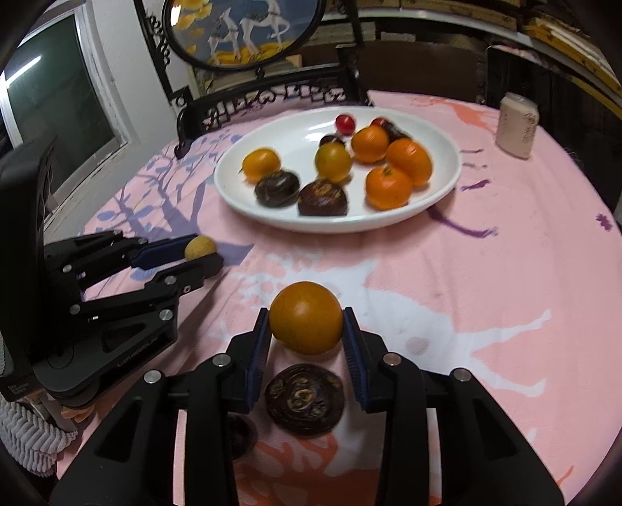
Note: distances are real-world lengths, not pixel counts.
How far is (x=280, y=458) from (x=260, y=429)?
0.067 feet

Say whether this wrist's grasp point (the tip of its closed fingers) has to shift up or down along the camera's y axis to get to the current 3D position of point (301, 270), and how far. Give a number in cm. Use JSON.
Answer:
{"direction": "up", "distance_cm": 2.5}

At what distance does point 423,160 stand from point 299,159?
5.84 inches

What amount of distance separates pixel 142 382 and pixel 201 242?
0.382 ft

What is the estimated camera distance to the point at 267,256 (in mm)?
185

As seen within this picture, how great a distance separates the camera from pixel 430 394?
0.213 feet

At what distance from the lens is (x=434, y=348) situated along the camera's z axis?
0.12 m

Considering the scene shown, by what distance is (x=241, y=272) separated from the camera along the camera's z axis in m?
0.18

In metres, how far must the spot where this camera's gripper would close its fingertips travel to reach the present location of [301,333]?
0.03

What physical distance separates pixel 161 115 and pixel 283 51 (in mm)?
1105

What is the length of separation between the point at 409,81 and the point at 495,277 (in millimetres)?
1059

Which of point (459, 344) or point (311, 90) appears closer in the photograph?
point (459, 344)

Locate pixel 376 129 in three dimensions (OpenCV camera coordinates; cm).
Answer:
(6.9, -12.6, 21.1)

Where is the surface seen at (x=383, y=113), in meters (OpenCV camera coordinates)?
(0.105, -0.195, 0.278)

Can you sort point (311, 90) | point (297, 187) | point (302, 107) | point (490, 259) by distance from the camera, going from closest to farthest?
point (490, 259), point (297, 187), point (311, 90), point (302, 107)

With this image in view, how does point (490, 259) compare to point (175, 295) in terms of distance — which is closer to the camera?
point (175, 295)

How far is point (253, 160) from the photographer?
22.3 centimetres

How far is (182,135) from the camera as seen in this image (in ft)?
1.30

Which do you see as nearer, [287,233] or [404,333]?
[404,333]

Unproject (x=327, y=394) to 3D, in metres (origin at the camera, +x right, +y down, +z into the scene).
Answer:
(0.010, 0.066, 0.099)

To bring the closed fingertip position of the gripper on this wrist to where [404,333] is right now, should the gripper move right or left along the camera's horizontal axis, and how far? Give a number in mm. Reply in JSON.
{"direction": "right", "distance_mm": 56}

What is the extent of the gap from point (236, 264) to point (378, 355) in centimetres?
13.6

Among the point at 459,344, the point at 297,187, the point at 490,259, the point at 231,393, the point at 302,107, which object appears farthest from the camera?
the point at 302,107

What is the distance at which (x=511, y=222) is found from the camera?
0.16 meters

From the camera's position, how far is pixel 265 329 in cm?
10.6

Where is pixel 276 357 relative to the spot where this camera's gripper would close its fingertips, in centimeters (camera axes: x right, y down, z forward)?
(-2.0, 2.5, 0.4)

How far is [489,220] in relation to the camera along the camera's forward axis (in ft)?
0.55
